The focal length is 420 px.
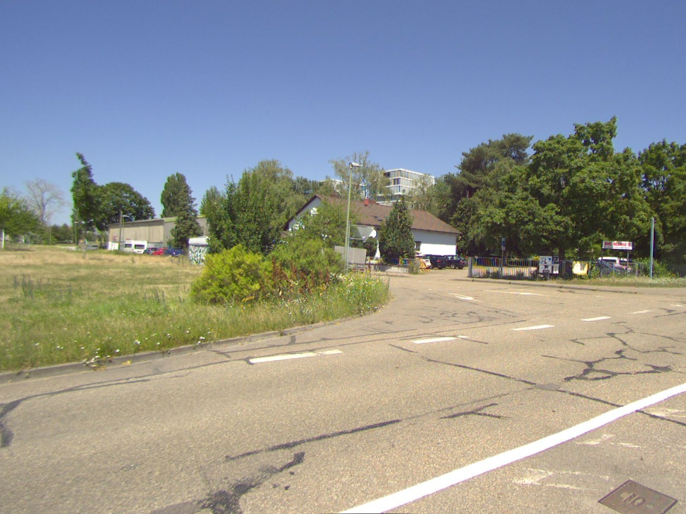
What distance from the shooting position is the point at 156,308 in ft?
29.7

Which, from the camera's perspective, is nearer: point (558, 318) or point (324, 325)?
point (324, 325)

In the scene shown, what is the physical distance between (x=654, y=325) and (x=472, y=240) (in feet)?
174

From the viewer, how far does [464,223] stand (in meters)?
62.4

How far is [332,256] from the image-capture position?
14.9m

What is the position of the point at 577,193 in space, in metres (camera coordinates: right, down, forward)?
(15.38, -4.00, 26.81)

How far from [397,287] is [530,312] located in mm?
8029

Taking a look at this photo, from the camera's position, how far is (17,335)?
6.01 m

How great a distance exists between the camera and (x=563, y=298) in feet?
50.6

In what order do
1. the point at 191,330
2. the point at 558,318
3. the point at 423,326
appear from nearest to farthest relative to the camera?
1. the point at 191,330
2. the point at 423,326
3. the point at 558,318

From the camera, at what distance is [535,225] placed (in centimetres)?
2473

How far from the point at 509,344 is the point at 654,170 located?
30.9 metres

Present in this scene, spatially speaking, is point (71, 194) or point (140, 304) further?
point (71, 194)

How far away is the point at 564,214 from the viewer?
2391cm

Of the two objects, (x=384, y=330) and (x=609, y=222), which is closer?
(x=384, y=330)

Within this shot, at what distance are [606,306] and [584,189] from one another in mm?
11840

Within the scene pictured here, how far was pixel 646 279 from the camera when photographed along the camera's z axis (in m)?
23.2

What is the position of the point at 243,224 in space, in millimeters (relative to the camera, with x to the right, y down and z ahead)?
(-3117, -993, 13583)

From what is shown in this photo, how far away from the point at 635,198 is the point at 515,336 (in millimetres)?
26407

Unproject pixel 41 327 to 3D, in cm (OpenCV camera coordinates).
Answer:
(-487, 110, 719)

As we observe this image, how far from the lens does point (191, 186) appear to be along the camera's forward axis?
70.3 m

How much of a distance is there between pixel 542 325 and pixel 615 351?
2.74 metres

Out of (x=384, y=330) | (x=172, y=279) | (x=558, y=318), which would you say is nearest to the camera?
(x=384, y=330)
